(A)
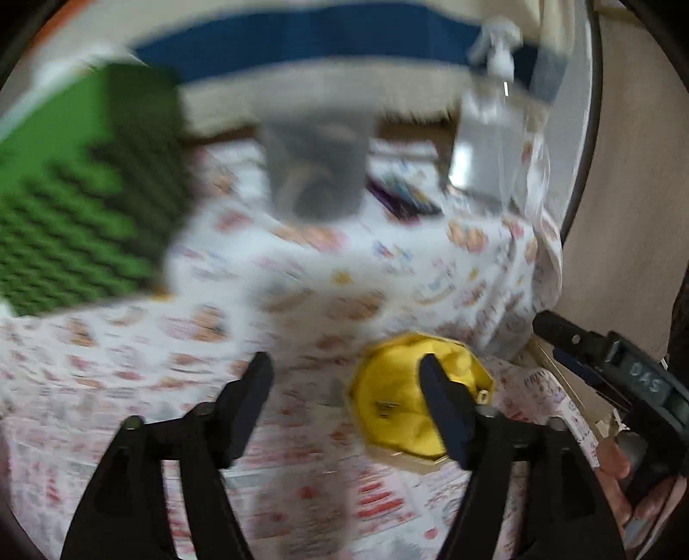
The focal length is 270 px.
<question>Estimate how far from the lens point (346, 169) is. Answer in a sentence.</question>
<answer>Point (346, 169) has a depth from the camera of 0.165 meters.</answer>
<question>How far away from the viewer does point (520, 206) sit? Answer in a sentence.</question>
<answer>The distance between the lens and point (520, 206) is 0.226 meters.</answer>
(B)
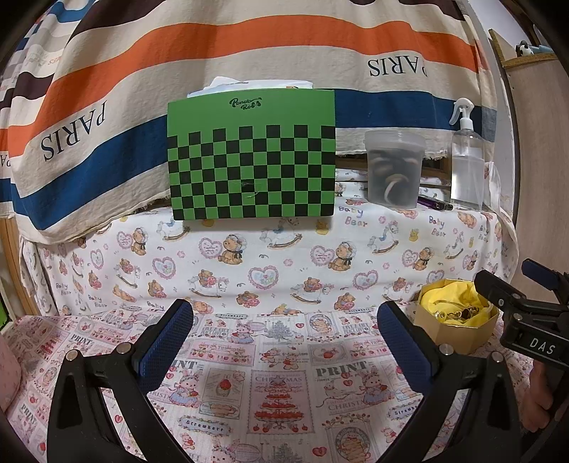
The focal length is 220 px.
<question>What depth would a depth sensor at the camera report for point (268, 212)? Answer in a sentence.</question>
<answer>The depth of point (268, 212) is 0.219 meters.</answer>
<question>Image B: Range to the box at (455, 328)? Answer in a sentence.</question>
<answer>The camera is separated from the box at (455, 328) by 0.166 meters.</answer>
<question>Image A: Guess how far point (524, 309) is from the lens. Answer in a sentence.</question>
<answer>Point (524, 309) appears at a camera distance of 0.318 meters.</answer>
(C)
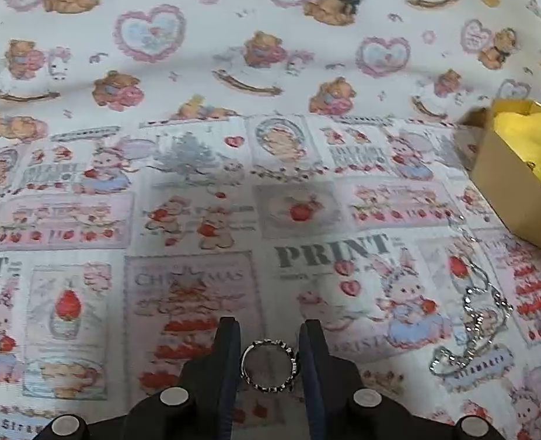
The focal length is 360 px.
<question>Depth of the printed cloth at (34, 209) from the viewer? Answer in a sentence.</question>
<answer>Looking through the camera, the printed cloth at (34, 209) is about 0.151 meters away.</answer>
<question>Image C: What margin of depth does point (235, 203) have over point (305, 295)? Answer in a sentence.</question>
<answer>The range offset of point (235, 203) beyond point (305, 295) is 0.027 meters.</answer>
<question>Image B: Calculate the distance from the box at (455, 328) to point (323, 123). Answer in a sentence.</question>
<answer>Measured in 3D, the distance from the box at (455, 328) to point (323, 123) is 0.256 meters.</answer>
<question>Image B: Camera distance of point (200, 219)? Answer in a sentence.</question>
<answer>Point (200, 219) has a depth from the camera of 0.240 meters.</answer>
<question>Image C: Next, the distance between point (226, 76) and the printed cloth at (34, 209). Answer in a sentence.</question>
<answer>Measured in 3D, the distance from point (226, 76) to the printed cloth at (34, 209) is 0.125 meters.</answer>
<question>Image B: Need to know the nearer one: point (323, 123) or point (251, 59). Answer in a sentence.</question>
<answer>Measured from the camera, the closer of point (323, 123) and point (251, 59) is point (323, 123).</answer>
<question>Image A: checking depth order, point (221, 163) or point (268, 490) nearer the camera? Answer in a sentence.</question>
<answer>Of point (268, 490) and point (221, 163), the one nearer the lens is point (268, 490).</answer>
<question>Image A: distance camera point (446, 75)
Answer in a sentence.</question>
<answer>Point (446, 75) sits 0.172 meters from the camera.</answer>
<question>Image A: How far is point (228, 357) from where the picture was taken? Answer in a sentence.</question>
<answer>The distance from the camera to point (228, 357) is 0.213 meters.</answer>
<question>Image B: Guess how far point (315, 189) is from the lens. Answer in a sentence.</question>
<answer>Point (315, 189) sits 0.212 meters from the camera.</answer>
